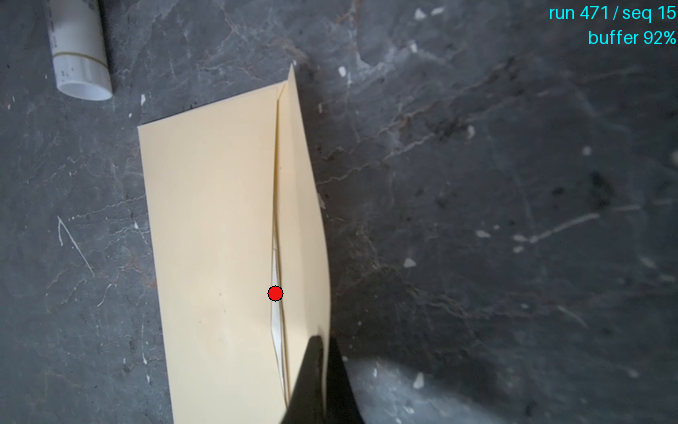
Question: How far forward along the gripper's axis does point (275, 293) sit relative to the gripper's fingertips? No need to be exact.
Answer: 3 cm

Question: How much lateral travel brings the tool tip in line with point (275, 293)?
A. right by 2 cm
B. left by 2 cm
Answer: B.

